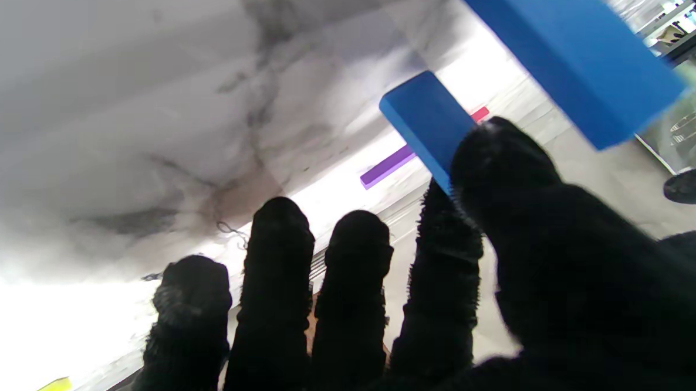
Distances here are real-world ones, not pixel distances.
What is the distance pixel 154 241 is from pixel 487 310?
0.732 metres

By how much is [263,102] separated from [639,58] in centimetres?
6.8

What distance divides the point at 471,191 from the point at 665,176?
123.1 centimetres

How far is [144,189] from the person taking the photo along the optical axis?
0.062 m

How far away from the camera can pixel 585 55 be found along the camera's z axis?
0.185 feet

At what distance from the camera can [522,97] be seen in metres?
0.366

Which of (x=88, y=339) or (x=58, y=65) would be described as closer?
(x=58, y=65)

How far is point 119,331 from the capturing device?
16.1cm

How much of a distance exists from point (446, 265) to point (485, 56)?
86 mm

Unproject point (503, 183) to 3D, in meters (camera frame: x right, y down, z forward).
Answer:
(0.030, -0.002, 0.064)

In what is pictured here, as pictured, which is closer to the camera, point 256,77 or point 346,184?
point 256,77

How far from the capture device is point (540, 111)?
0.886 metres

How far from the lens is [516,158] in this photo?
65mm

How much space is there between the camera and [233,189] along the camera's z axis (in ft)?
0.299

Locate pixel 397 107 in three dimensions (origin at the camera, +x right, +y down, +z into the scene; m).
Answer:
(0.014, -0.026, 0.096)

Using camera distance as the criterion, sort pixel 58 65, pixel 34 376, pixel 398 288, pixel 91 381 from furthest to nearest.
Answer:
pixel 398 288, pixel 91 381, pixel 34 376, pixel 58 65

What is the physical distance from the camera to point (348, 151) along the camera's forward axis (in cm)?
13.0

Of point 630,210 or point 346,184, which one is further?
point 630,210

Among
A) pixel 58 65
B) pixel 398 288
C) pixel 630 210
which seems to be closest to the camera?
pixel 58 65

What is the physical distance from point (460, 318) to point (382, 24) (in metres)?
0.105

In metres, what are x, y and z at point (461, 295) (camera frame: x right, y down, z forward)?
(0.043, 0.038, 0.124)

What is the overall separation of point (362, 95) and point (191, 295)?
78mm

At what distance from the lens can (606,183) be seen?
0.891 m
